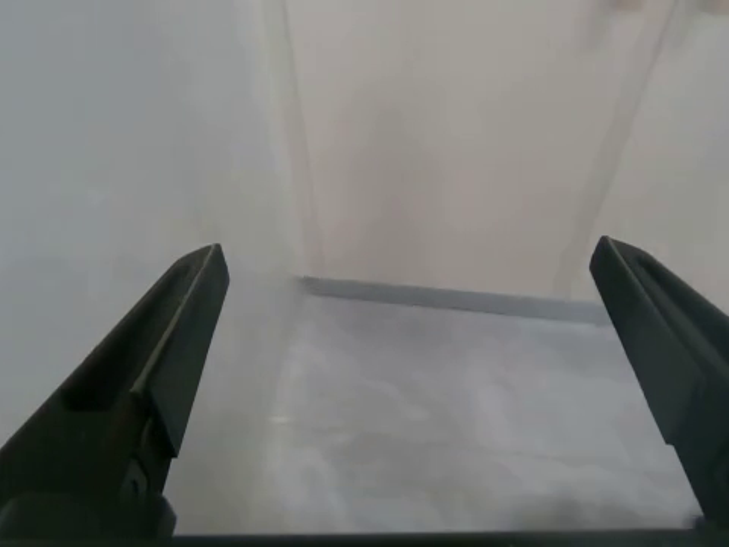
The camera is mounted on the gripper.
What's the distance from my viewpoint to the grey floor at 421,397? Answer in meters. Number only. 0.800
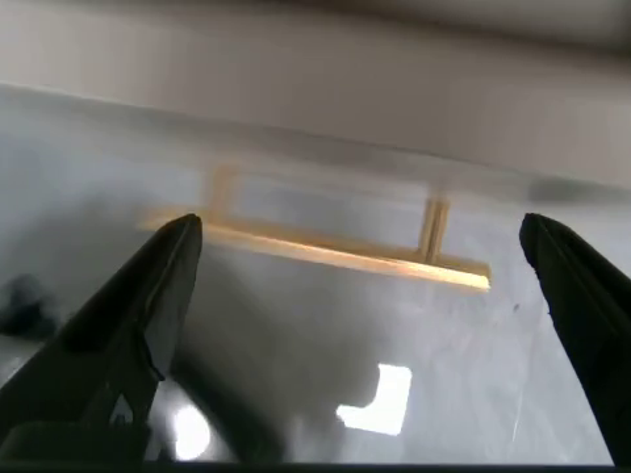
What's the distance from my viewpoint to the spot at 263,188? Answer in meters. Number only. 0.633
